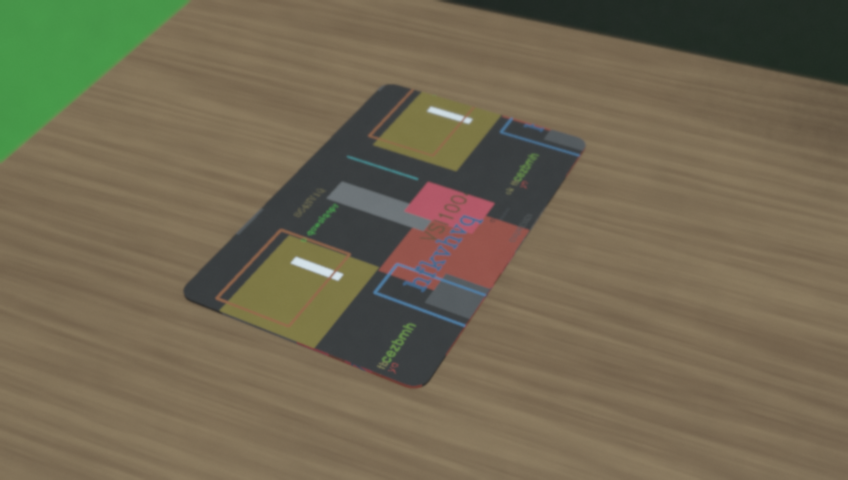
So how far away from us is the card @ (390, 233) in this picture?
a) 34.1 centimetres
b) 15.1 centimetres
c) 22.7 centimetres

c) 22.7 centimetres

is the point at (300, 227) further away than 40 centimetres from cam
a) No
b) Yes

a) No

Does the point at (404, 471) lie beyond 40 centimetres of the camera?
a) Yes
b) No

b) No

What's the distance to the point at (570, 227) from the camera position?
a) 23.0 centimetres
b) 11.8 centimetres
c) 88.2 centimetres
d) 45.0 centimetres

a) 23.0 centimetres

